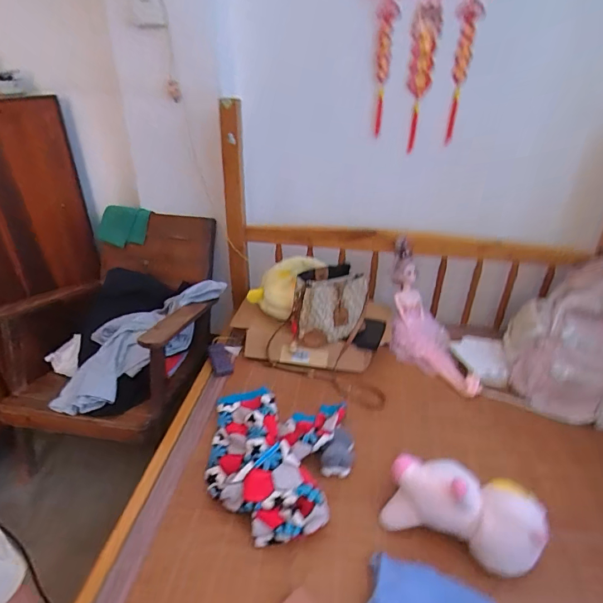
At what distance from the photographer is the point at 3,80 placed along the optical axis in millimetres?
1317

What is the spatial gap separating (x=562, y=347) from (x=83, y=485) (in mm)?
1453

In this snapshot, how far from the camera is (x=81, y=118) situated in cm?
153.4

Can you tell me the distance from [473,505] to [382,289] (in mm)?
782

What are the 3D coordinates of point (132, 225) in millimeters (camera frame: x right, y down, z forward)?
(-639, -287, 1579)

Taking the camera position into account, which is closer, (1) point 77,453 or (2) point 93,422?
(2) point 93,422

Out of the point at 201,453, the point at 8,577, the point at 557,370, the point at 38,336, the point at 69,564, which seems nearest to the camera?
the point at 8,577

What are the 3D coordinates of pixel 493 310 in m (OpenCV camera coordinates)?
(0.659, 0.032, 1.435)

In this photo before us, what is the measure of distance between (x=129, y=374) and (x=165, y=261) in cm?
44.7

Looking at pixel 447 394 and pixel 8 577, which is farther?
pixel 447 394

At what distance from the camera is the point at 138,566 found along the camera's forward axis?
2.506 ft

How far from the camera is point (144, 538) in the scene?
813mm

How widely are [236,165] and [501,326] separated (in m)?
1.017

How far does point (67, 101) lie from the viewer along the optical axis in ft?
4.951

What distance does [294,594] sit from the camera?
27.41 inches

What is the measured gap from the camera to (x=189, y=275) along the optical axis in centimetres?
148.7

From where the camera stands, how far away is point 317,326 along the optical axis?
1203mm

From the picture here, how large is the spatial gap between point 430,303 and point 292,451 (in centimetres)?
76.2

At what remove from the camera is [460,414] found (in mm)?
1092

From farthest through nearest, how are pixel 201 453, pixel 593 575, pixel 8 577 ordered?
1. pixel 201 453
2. pixel 593 575
3. pixel 8 577

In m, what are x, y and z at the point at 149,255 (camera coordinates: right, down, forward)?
(-0.552, -0.167, 1.515)

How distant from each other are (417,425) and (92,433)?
89.5 cm

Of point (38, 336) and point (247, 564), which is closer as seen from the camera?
point (247, 564)
